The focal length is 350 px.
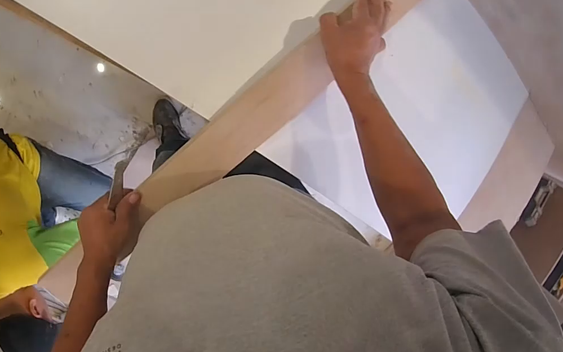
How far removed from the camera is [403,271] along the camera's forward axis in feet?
0.84

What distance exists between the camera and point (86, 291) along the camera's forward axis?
1.366 feet

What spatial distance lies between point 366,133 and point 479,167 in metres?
0.46

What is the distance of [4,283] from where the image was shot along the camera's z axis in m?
0.68

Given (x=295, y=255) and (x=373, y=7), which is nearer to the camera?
(x=295, y=255)

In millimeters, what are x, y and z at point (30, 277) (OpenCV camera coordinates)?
(-642, 292, 712)

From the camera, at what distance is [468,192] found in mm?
759

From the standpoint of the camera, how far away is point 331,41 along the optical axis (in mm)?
459

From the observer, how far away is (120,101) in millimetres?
1181

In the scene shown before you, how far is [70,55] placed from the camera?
1.07 m

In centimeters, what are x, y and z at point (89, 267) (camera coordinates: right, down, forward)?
(-26.6, 13.9, 42.8)

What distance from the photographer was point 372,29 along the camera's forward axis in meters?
0.46

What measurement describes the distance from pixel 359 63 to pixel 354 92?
1.67 inches

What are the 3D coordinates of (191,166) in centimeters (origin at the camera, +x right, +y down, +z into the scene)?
(-13.7, -1.5, 52.1)

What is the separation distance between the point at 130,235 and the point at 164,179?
10.7cm

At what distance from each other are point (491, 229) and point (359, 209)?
346 mm

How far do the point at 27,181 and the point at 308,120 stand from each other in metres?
0.85

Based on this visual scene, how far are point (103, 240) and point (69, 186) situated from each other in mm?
725

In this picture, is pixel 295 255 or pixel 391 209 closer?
pixel 295 255

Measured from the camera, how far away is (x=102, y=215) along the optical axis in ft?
1.49
